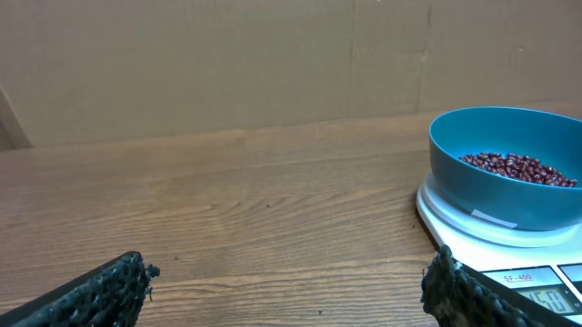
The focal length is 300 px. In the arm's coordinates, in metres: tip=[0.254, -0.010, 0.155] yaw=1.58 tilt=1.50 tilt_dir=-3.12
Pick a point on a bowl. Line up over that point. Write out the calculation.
Bowl: pixel (522, 204)
Where the gripper would land: below the picture
Offset right in the picture ≈ 0.185 m
Offset up in the picture ≈ 0.127 m
Picture right, in the arm's axes = (cos(yaw), sin(yaw)) = (cos(1.58), sin(1.58)) = (-0.009, 1.000)
Picture up, in the arm's axes = (-sin(yaw), cos(yaw)) = (-1.000, -0.009)
Move = offset right × picture right + offset up × picture up = 0.185 × (-0.009, 1.000) + 0.127 × (-1.000, -0.009) = (-0.129, 0.184) m
Goal = tip + move = (0.254, -0.010) + (-0.129, 0.184) = (0.125, 0.174) m
Distance to move = √((-0.129)² + 0.184²) = 0.225 m
Lined up to begin with (within 0.02 m)? 0.225 ≥ 0.02, so no
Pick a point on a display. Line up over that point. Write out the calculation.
Display: pixel (546, 296)
Where the gripper would land: below the picture
Offset right in the picture ≈ 0.197 m
Offset up in the picture ≈ 0.085 m
Picture right, in the arm's axes = (cos(yaw), sin(yaw)) = (cos(1.58), sin(1.58)) = (-0.009, 1.000)
Picture up, in the arm's axes = (-sin(yaw), cos(yaw)) = (-1.000, -0.009)
Move = offset right × picture right + offset up × picture up = 0.197 × (-0.009, 1.000) + 0.085 × (-1.000, -0.009) = (-0.087, 0.196) m
Goal = tip + move = (0.254, -0.010) + (-0.087, 0.196) = (0.167, 0.186) m
Distance to move = √((-0.087)² + 0.196²) = 0.214 m
Lined up to begin with (within 0.02 m)? 0.214 ≥ 0.02, so no
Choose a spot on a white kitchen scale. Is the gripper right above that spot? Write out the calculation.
White kitchen scale: pixel (530, 259)
Where the gripper would land: below the picture
Offset right in the picture ≈ 0.204 m
Offset up in the picture ≈ 0.118 m
Picture right, in the arm's axes = (cos(yaw), sin(yaw)) = (cos(1.58), sin(1.58)) = (-0.009, 1.000)
Picture up, in the arm's axes = (-sin(yaw), cos(yaw)) = (-1.000, -0.009)
Move = offset right × picture right + offset up × picture up = 0.204 × (-0.009, 1.000) + 0.118 × (-1.000, -0.009) = (-0.120, 0.203) m
Goal = tip + move = (0.254, -0.010) + (-0.120, 0.203) = (0.134, 0.193) m
Distance to move = √((-0.120)² + 0.203²) = 0.236 m
Lined up (within 0.02 m)? 0.236 ≥ 0.02, so no
